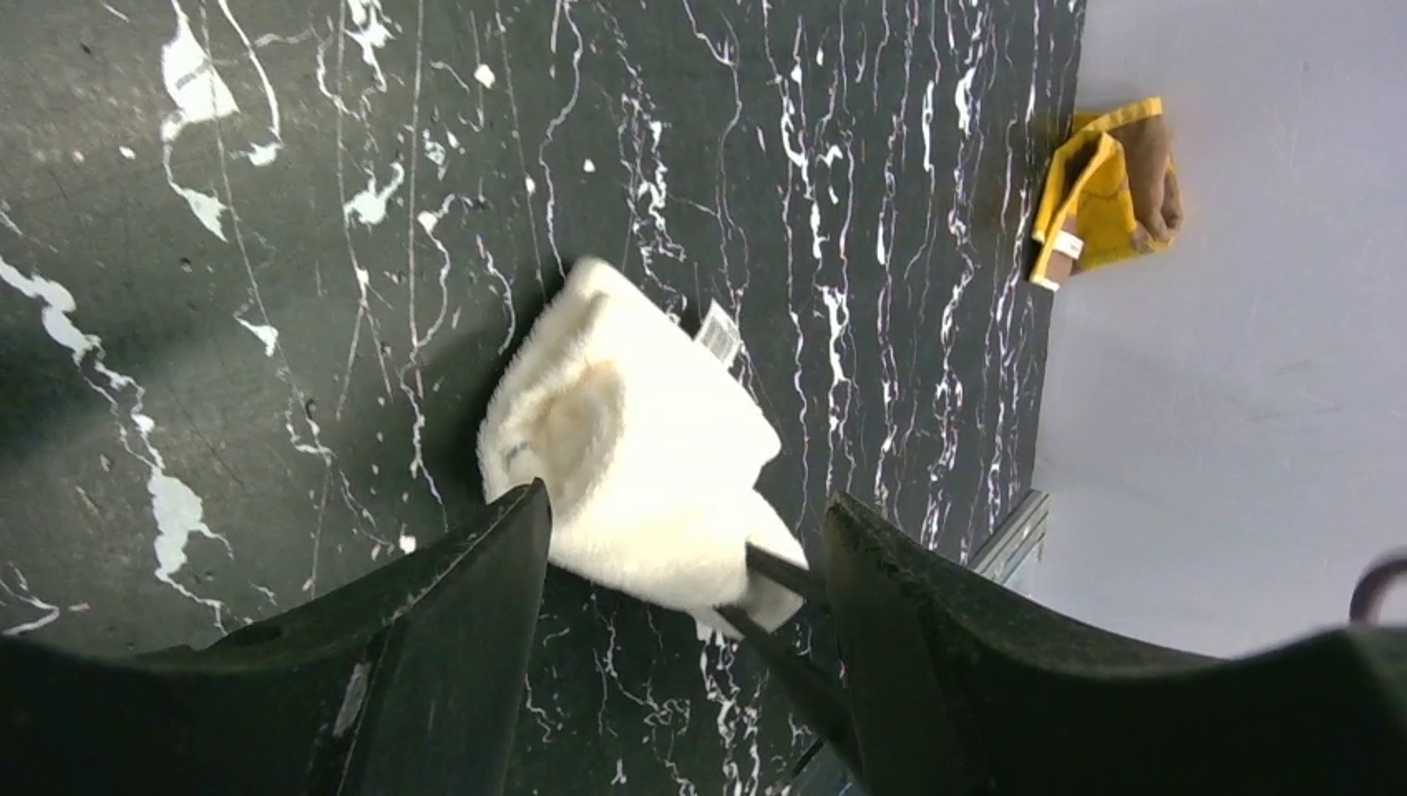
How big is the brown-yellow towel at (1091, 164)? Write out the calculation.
Actual size ≈ 13.6 cm
Edge pixels: (1080, 112), (1112, 260)
Size in the image = √((1112 − 1080)² + (260 − 112)²) = 151 px
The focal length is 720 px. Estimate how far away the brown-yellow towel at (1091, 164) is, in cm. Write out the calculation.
Depth = focal length × actual size / size in the image = 720 × 13.6 / 151 = 64.8 cm
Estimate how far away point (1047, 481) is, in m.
0.824
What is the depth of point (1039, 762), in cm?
5.7
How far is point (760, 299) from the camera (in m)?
0.353
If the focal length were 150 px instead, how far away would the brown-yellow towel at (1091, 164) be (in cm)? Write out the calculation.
Depth = focal length × actual size / size in the image = 150 × 13.6 / 151 = 13.5 cm
